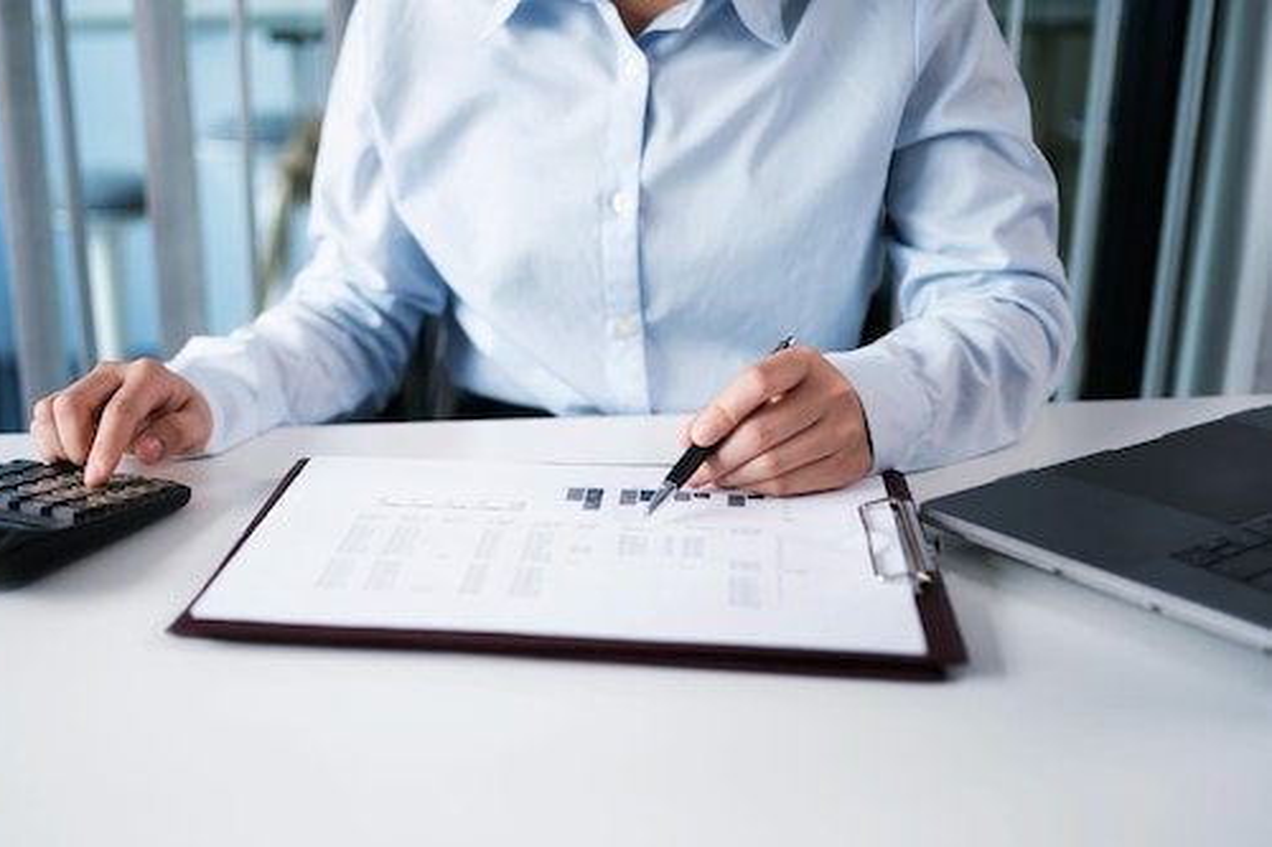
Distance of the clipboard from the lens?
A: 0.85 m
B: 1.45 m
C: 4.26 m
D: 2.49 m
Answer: A: 0.85 m
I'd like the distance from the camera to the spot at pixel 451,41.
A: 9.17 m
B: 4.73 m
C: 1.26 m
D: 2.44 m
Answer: C: 1.26 m
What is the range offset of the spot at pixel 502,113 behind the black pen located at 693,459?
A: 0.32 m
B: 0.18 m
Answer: A: 0.32 m
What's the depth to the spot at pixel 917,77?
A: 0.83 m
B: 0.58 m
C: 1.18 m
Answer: C: 1.18 m
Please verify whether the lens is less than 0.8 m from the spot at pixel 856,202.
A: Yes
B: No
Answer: B: No
